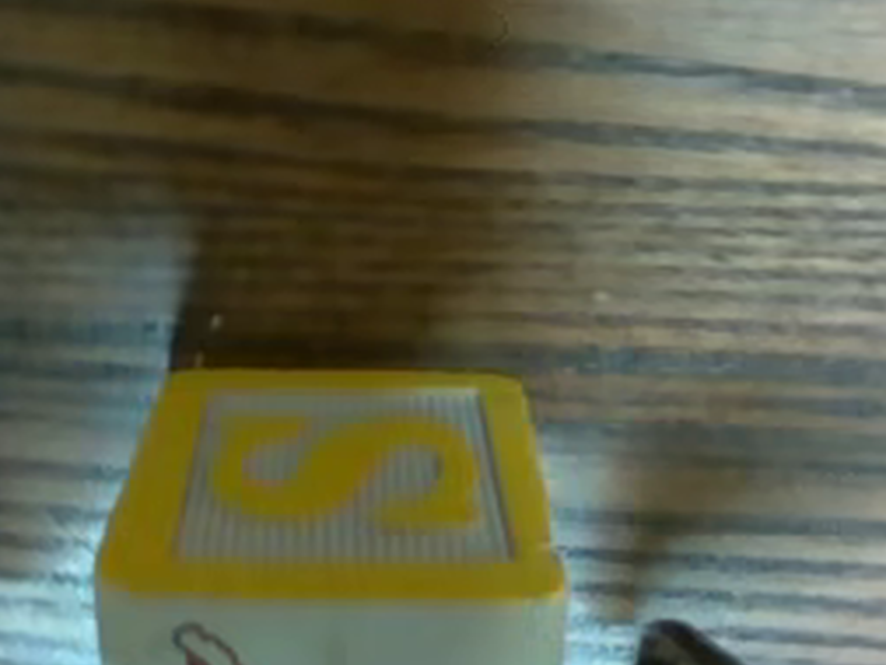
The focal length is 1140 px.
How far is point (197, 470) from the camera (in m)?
0.08
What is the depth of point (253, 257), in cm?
9.3
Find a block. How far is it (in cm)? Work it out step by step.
Pixel: (334, 600)
Edge pixels: (99, 635), (562, 635)
Size in the image = 562 - 99 = 463 px
Physical size ~ 2.9 cm
Distance = focal length * physical size / size in the image = 1140 * 2.9 / 463 = 7.1 cm
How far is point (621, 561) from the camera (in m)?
0.10
